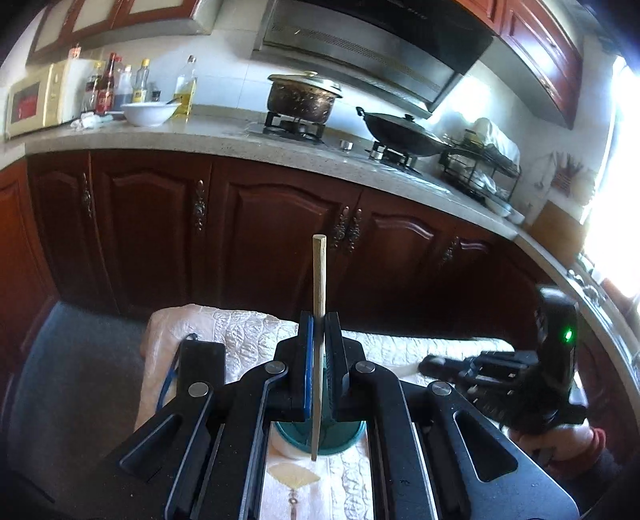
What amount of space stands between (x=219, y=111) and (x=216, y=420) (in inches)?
44.44

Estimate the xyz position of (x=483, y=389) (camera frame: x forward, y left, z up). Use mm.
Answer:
(142, -132, -101)

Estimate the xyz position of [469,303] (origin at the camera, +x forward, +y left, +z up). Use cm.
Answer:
(105.0, -76.6, -21.0)

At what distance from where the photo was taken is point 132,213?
553mm

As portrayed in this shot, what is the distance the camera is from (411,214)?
706 mm

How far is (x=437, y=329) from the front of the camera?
112.0cm

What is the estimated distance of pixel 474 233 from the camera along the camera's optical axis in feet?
2.595

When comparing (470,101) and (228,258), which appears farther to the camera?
(470,101)

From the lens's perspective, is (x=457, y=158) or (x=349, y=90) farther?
(x=457, y=158)

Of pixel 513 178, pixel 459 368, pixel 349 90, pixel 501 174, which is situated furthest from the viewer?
pixel 501 174

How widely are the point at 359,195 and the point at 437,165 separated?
2.809ft

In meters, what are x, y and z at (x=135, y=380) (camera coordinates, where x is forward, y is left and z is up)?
(0.647, 0.671, -0.439)

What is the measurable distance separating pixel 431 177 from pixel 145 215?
107.0 cm

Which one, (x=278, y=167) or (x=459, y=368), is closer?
(x=459, y=368)

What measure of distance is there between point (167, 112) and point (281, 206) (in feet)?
1.432

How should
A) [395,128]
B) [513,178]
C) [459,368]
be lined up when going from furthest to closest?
[513,178] → [395,128] → [459,368]

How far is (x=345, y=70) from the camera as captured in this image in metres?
0.818

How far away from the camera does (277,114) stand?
720mm

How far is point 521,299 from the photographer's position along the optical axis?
2.535ft

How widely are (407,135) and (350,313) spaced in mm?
683

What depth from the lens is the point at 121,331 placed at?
768 millimetres

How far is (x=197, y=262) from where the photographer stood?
0.689 metres

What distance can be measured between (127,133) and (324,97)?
0.559 meters
